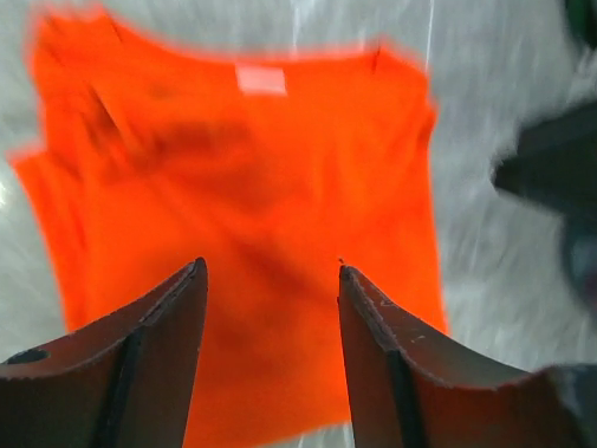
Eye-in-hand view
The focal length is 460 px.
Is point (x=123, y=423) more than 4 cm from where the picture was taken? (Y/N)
Y.
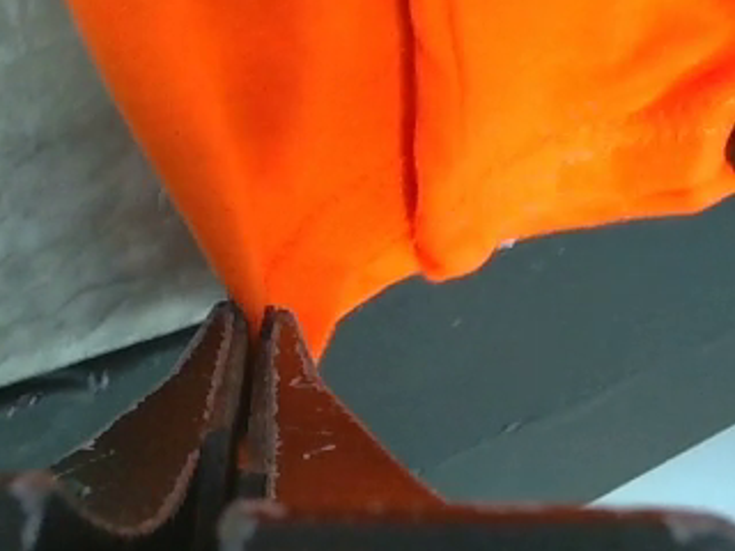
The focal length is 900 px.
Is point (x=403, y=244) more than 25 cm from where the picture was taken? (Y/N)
N.
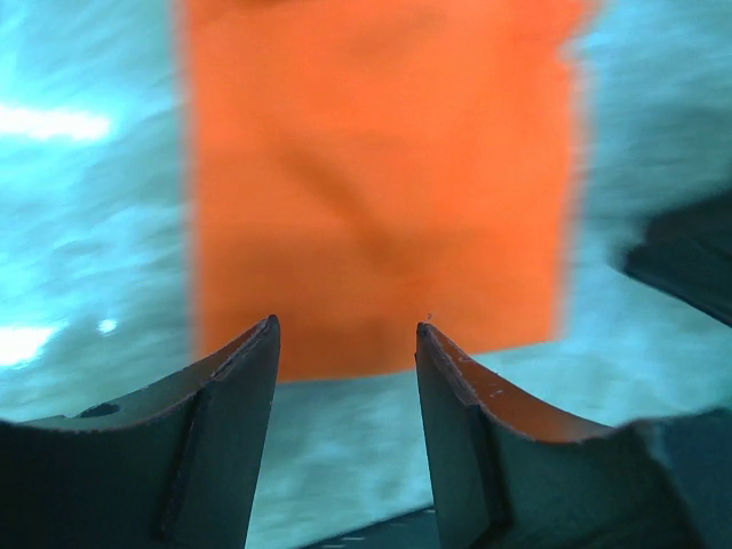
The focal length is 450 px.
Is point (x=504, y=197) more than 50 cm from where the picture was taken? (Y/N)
N.
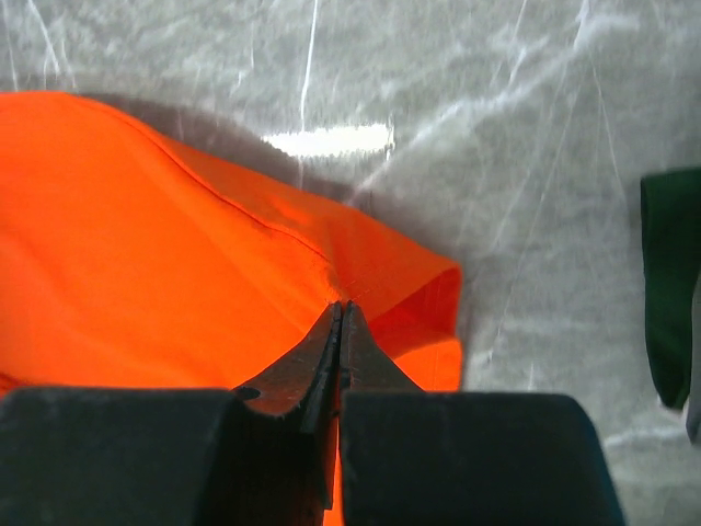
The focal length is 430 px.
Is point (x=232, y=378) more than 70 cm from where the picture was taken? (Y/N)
N.
